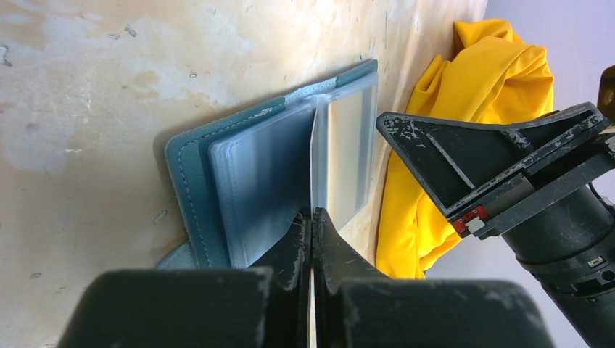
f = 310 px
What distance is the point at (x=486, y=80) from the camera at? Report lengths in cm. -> 26.1 cm.
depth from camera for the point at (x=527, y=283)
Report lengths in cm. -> 55.2 cm.
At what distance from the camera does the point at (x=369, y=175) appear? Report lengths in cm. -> 22.5 cm.
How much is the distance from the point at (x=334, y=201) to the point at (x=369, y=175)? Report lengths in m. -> 0.046 m.
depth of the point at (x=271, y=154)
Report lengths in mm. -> 134 mm.
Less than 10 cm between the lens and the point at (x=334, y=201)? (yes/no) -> No.
